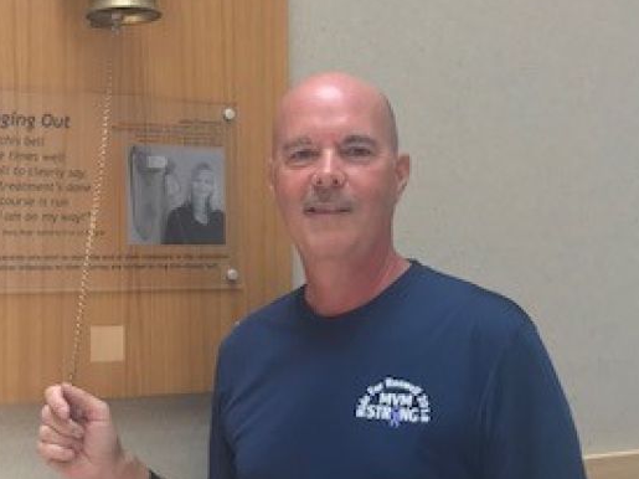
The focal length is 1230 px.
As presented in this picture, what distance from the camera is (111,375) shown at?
1.53 meters

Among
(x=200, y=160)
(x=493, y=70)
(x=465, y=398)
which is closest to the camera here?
(x=465, y=398)

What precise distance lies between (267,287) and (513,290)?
43 cm

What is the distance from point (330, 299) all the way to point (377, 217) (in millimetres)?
115

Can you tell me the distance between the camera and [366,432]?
137cm

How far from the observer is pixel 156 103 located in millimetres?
1574

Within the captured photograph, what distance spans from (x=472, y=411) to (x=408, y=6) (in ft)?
2.30

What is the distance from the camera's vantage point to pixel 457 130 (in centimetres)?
185

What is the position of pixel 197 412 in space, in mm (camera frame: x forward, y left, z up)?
(1619, 161, -229)

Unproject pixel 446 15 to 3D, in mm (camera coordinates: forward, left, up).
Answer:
(1847, -189, 336)

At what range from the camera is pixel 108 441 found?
4.62ft

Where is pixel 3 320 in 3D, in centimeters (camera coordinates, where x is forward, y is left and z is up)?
(146, 38, -10)

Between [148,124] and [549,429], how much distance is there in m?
0.63

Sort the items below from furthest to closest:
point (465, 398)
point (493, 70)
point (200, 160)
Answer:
point (493, 70), point (200, 160), point (465, 398)

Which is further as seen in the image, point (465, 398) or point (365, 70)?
point (365, 70)

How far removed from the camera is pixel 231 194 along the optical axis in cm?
163

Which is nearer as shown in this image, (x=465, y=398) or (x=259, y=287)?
(x=465, y=398)

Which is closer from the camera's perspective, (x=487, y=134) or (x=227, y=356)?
(x=227, y=356)

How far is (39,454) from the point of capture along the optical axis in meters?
1.48

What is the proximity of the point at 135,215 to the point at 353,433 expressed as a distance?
41 cm

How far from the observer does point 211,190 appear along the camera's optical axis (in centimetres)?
161

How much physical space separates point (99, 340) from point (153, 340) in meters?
0.07

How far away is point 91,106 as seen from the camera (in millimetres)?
1526
